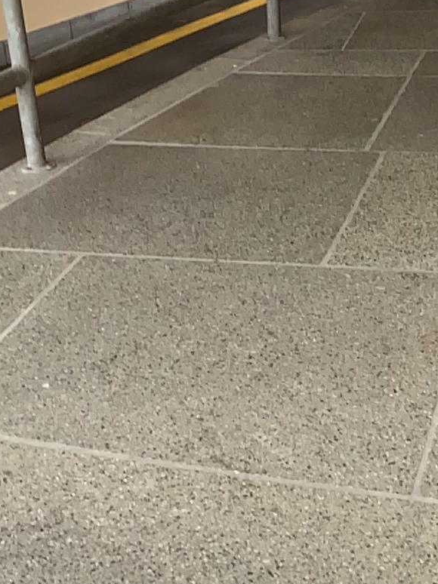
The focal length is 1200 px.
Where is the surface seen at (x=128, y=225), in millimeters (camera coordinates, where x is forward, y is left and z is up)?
(2481, 185, 133)

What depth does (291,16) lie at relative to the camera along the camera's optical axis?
403 centimetres

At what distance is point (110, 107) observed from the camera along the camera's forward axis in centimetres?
322

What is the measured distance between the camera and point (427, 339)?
6.32ft

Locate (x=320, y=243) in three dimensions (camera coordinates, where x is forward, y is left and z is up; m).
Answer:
(2.33, -0.20, 0.09)

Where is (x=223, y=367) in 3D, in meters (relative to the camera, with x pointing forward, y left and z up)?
(1.89, -0.01, -0.12)

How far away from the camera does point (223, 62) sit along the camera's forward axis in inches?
141

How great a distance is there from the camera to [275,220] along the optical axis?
8.06 feet

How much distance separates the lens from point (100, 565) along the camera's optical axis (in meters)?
1.44

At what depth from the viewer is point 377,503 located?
1.52 meters

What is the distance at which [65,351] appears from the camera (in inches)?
78.1

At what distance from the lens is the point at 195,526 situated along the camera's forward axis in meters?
1.50
